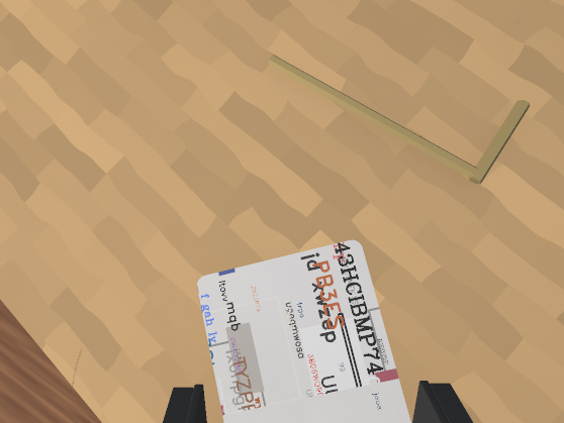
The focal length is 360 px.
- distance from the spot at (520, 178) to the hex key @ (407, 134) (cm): 3.6
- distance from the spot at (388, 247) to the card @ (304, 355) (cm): 4.2
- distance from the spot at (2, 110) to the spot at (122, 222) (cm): 6.6
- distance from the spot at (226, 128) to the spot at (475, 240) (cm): 8.7
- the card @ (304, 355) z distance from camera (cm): 10.9
